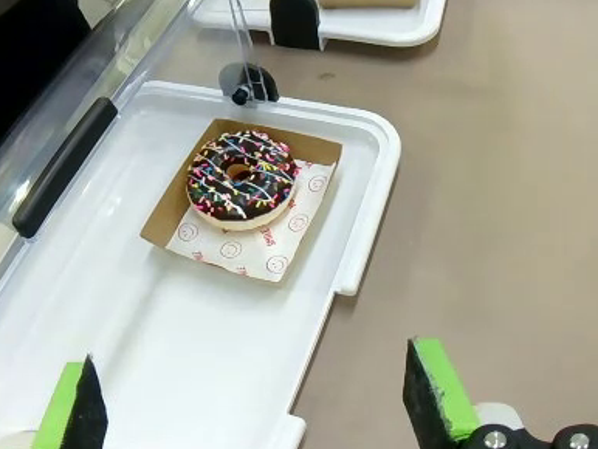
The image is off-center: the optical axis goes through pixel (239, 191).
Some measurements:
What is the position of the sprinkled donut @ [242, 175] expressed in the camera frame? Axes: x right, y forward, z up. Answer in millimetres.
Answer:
3, 469, 12
